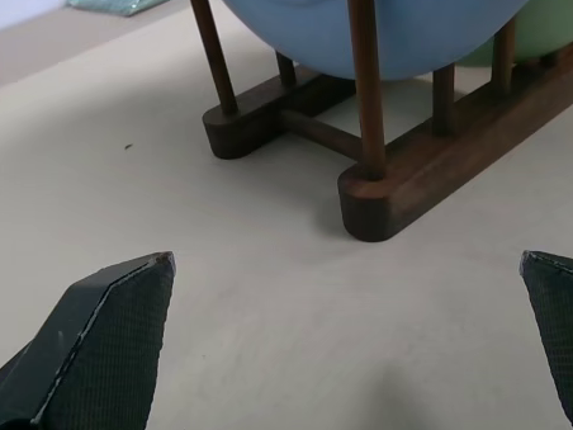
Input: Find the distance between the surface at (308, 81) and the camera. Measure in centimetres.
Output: Estimated at 26.2 cm.
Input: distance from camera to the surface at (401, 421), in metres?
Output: It's 0.124 m away.
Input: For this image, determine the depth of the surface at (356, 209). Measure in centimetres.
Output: Estimated at 17.8 cm.
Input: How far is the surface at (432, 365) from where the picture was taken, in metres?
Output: 0.135 m from the camera.
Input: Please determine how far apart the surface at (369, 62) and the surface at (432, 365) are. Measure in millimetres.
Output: Approximately 93 mm.
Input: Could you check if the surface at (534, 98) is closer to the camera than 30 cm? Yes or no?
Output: Yes
